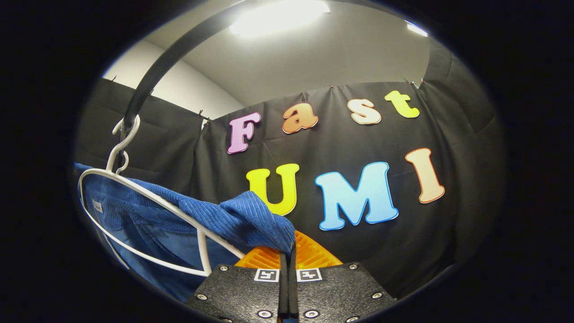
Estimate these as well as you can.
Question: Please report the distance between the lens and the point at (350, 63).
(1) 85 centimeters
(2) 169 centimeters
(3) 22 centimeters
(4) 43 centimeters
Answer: (2)

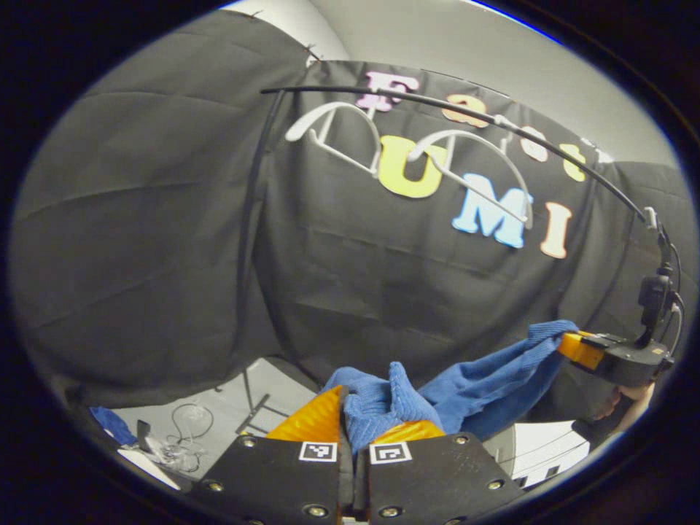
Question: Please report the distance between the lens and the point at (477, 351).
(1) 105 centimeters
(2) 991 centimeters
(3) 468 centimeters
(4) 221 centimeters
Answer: (1)

